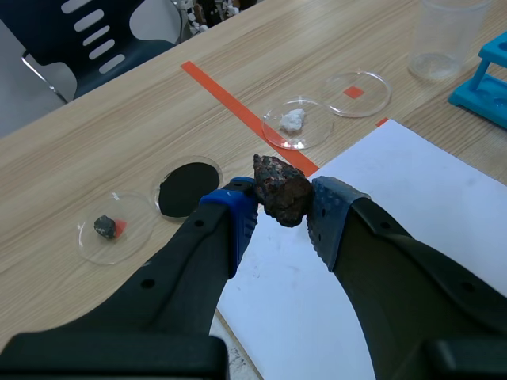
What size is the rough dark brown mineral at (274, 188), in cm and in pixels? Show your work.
Actual span ~ 2.8 cm
Edges: (255, 178), (309, 207)
Span in the image = sqrt((309 - 255)**2 + (207 - 178)**2) = 61 px
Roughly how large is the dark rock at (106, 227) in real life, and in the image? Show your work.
Actual span ~ 2.5 cm
Edges: (96, 221), (115, 233)
Span in the image = sqrt((115 - 96)**2 + (233 - 221)**2) = 22 px
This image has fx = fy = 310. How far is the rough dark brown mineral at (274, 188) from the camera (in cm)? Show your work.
Distance from the camera = focal length * actual span / span in the image = 310 * 2.8 / 61 = 14.2 cm
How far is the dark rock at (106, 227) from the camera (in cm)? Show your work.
Distance from the camera = focal length * actual span / span in the image = 310 * 2.5 / 22 = 35.2 cm
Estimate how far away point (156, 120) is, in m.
0.46
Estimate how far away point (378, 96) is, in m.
0.41
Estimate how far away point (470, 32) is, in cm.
36.7
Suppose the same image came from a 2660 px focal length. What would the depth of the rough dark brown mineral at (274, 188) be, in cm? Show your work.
Distance from the camera = focal length * actual span / span in the image = 2660 * 2.8 / 61 = 122.1 cm
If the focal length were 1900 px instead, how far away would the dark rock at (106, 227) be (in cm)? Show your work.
Distance from the camera = focal length * actual span / span in the image = 1900 * 2.5 / 22 = 215.9 cm
